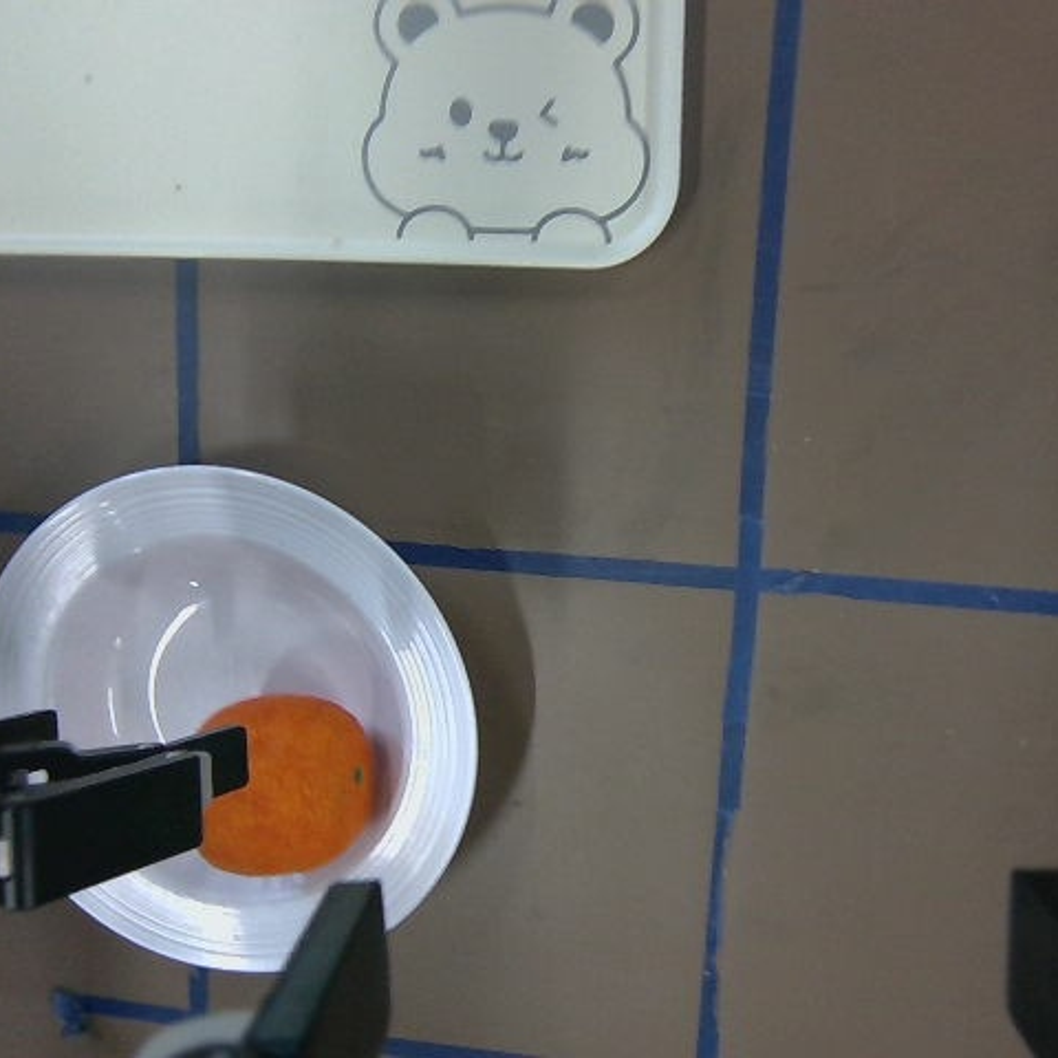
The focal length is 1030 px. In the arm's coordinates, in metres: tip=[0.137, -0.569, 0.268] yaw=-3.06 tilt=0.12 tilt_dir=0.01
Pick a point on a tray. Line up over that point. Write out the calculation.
Tray: at (239, 131)
Going straight down, the gripper lands at: (722, 599)
Error right in the picture ≈ -0.195 m
Error up in the picture ≈ 0.197 m
Picture right, in the arm's axes = (cos(yaw), sin(yaw)) = (cos(-3.06), sin(-3.06)) = (-0.997, -0.082)
Picture up, in the arm's axes = (-sin(yaw), cos(yaw)) = (0.082, -0.997)
Move = error right · picture right + error up · picture up = -0.195 · (-0.997, -0.082) + 0.197 · (0.082, -0.997) = (0.211, -0.180) m
Target = tip + move = (0.137, -0.569) + (0.211, -0.180) = (0.348, -0.749) m
Distance to move = √(0.211² + (-0.180)²) = 0.277 m
Lined up already (within 0.02 m)? 0.277 ≥ 0.02, so no
